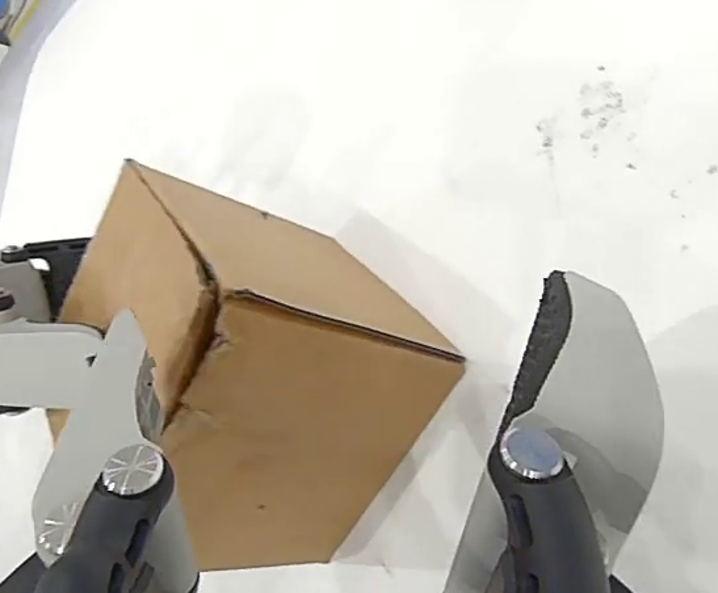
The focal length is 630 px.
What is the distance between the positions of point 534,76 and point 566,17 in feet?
0.059

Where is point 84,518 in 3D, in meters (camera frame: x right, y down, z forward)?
(-0.037, 0.029, 0.080)

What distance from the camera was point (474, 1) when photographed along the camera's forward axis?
20.3 centimetres

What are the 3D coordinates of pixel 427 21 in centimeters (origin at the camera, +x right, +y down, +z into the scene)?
(2.0, -9.3, 21.8)

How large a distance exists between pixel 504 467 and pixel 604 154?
103 mm

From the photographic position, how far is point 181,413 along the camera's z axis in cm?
13.7

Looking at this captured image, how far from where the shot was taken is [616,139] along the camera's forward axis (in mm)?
156

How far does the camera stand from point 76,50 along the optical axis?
1.749ft

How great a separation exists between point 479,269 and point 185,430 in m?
0.090

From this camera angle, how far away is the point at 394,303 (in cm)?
18.6

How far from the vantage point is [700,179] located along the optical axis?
13.9 cm

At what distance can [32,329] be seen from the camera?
153 mm

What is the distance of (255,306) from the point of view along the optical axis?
13.4 centimetres

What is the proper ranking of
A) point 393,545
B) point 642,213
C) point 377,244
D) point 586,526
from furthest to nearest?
point 377,244 > point 393,545 > point 642,213 > point 586,526

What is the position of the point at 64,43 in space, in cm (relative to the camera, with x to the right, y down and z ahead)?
(-27.6, -22.8, 56.5)

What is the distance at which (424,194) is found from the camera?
20.1 centimetres

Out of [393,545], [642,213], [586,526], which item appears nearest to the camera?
[586,526]

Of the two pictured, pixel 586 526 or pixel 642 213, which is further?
pixel 642 213

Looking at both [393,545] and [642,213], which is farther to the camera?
[393,545]

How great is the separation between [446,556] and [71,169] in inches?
16.71

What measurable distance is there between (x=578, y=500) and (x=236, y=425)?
0.090 meters
